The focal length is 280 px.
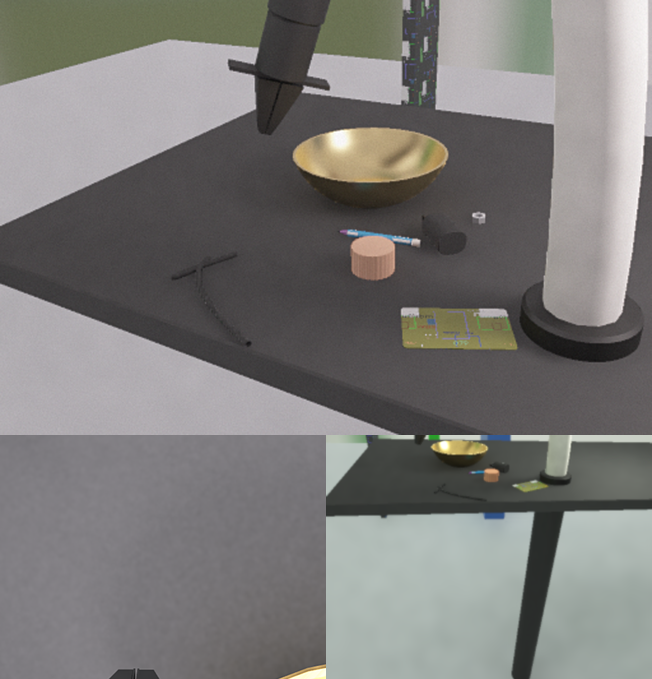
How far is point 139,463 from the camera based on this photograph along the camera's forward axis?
17.8 centimetres

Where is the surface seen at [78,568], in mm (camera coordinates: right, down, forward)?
(-59, 8, 199)

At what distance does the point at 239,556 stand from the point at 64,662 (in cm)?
14.8

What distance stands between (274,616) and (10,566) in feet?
0.624

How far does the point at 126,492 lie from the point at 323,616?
13.6 cm

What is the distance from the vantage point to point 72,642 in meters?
0.208

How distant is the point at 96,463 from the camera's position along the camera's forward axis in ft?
0.612

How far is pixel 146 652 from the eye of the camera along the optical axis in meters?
0.191

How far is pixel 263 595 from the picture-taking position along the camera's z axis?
165 mm

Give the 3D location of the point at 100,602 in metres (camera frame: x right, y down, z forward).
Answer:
(-0.043, 0.031, 0.197)

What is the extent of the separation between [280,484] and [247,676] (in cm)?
11.4

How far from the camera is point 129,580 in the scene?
18.9cm

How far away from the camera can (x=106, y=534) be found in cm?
19.0

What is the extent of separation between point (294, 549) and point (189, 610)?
0.071 m

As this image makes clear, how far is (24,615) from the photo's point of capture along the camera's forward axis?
0.218 metres

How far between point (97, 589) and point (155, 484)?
0.081 metres

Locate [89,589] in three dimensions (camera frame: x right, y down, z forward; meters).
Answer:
(-0.051, 0.023, 0.198)

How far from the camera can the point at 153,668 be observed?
0.626ft
